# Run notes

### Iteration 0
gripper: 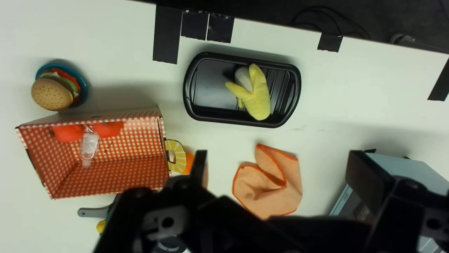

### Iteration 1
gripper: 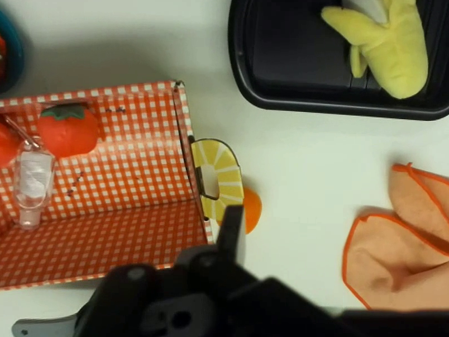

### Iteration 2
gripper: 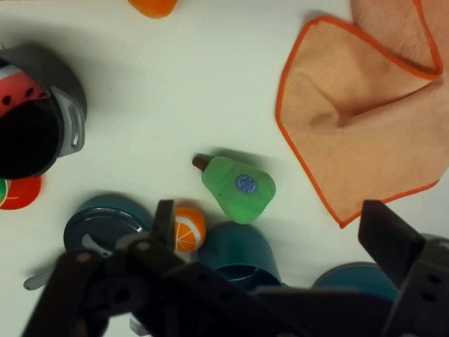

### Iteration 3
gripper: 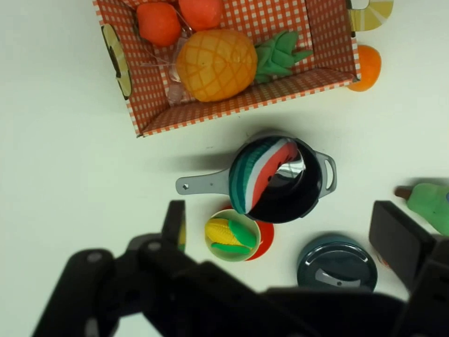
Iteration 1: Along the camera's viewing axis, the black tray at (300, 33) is forty-one centimetres out.
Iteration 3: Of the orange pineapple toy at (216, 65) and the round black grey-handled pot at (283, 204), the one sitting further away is the round black grey-handled pot.
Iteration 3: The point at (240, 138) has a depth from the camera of fifty centimetres.
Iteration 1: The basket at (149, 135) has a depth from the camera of forty-five centimetres.
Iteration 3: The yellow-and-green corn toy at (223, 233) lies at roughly forty-eight centimetres from the camera.
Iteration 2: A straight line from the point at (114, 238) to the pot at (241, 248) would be fifteen centimetres long.
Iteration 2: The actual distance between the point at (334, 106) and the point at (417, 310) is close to thirty-one centimetres.
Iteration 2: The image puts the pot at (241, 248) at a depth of forty centimetres.
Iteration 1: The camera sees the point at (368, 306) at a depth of fifty-four centimetres.
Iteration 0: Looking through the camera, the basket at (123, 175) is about sixty centimetres away.
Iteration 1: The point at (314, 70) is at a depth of forty-two centimetres.
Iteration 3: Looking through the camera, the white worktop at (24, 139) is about fifty-two centimetres away.
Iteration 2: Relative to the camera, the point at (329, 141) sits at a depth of thirty-seven centimetres.
